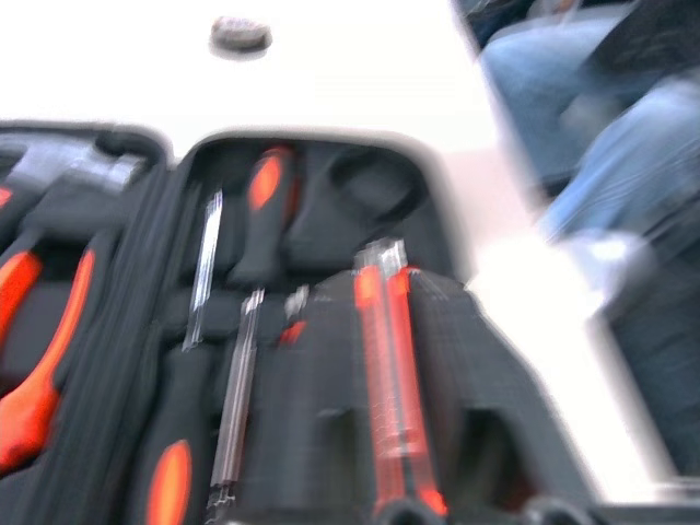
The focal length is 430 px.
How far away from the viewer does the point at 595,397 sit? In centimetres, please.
~19.5 centimetres
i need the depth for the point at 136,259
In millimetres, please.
~187 millimetres
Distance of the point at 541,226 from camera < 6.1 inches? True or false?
false
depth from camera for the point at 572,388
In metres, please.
~0.197 metres
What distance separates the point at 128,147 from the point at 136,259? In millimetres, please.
~90 millimetres
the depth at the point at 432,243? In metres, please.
~0.211 metres
